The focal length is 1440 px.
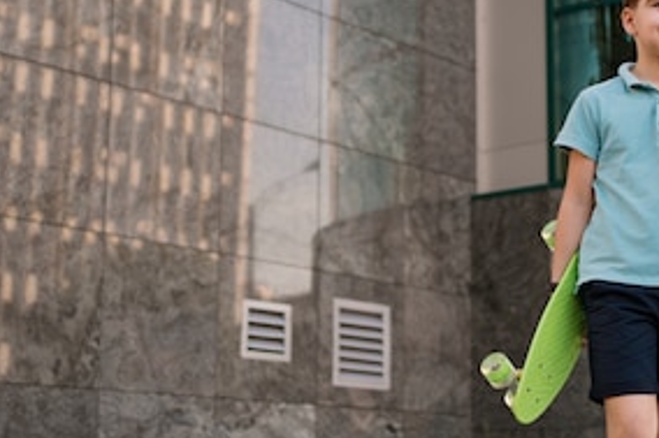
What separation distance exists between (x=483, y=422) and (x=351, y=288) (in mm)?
1534

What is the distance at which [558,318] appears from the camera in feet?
12.8

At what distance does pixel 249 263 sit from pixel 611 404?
19.0 ft

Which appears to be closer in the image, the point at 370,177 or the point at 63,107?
the point at 63,107

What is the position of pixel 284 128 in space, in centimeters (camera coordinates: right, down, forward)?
(-30, -61, 976)

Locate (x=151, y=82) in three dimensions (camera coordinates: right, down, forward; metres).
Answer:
(-1.09, -0.84, 8.95)

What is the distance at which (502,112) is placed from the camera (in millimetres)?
11317

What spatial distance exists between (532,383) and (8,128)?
5.03 m

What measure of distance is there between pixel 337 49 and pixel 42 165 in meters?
2.76

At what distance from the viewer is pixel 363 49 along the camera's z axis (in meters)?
10.5

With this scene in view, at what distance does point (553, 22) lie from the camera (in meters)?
11.1

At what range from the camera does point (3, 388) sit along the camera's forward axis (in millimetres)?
7922

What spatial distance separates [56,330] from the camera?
27.0 feet

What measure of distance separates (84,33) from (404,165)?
2946mm

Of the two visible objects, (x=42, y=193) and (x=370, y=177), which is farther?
(x=370, y=177)

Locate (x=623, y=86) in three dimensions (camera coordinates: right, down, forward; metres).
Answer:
(0.82, -0.37, 4.00)

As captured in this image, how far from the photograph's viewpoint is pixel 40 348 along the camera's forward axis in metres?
8.12

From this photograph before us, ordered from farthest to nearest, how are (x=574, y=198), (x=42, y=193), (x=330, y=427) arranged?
(x=330, y=427) → (x=42, y=193) → (x=574, y=198)

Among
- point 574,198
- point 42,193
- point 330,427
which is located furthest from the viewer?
point 330,427

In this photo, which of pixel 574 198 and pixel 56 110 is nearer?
pixel 574 198

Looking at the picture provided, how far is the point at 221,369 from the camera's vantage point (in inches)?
357

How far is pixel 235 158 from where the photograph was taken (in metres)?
9.39

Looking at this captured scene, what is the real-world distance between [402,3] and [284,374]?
10.3 feet
